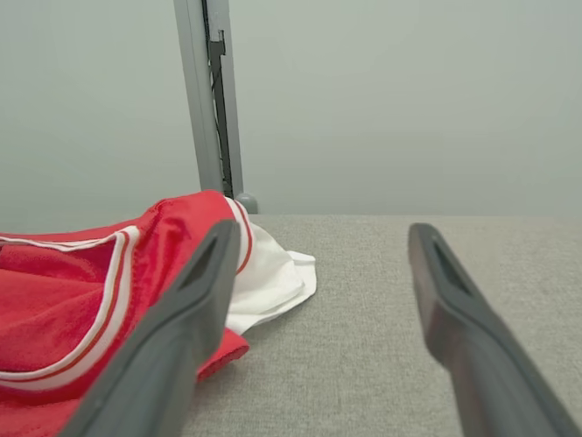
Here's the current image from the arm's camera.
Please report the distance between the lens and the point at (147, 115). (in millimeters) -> about 685 mm
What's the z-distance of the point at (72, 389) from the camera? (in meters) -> about 0.20 m
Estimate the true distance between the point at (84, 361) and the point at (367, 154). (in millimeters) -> about 561 mm
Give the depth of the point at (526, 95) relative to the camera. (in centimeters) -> about 62 cm
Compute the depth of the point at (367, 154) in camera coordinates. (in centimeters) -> about 69 cm
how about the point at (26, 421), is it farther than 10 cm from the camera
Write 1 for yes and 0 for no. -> 1
